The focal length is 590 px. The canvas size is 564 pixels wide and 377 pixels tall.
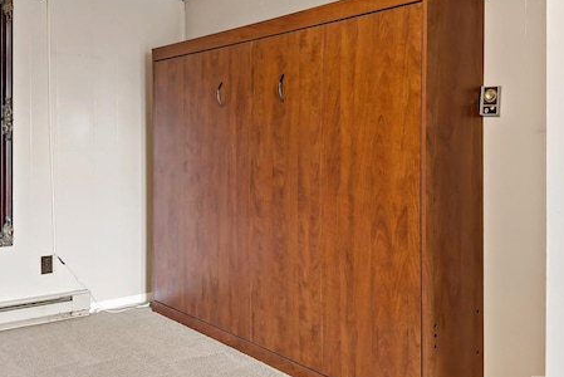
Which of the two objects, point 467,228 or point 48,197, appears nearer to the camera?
point 467,228

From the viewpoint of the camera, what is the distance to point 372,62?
2.44 metres

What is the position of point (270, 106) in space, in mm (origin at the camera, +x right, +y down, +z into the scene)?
(-58, -415, 2952)

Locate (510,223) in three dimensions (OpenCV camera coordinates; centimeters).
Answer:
(93, 14, 242)

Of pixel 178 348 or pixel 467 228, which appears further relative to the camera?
pixel 178 348

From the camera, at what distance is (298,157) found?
281 cm

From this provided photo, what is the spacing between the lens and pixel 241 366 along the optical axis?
298cm

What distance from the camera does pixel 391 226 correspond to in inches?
94.1

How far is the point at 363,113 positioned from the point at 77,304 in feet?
7.92

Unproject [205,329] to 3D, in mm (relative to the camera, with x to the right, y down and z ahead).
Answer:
(-456, 838, 3471)

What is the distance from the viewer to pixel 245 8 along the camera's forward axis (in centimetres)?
382

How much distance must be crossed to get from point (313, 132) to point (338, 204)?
363mm

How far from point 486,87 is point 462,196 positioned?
0.47m

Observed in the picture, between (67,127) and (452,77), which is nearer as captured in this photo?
(452,77)

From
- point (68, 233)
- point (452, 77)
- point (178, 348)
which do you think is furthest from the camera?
point (68, 233)

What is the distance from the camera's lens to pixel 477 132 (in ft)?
8.10

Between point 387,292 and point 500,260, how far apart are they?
488 millimetres

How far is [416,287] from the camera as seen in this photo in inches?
90.5

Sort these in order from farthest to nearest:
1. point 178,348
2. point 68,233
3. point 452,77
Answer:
point 68,233 → point 178,348 → point 452,77

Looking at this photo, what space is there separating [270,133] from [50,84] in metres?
1.66

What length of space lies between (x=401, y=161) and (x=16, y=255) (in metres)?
2.55

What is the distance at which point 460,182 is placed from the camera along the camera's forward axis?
7.85ft

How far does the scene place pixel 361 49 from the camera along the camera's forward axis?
8.15 ft
